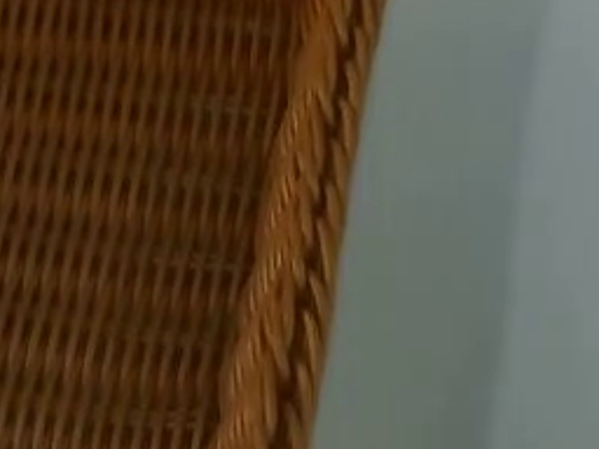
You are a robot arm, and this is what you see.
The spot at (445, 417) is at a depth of 40.4cm.
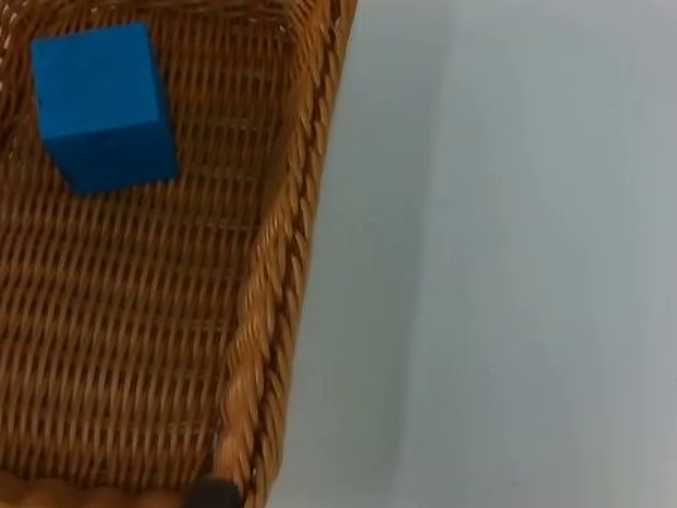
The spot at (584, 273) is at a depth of 42.2cm.
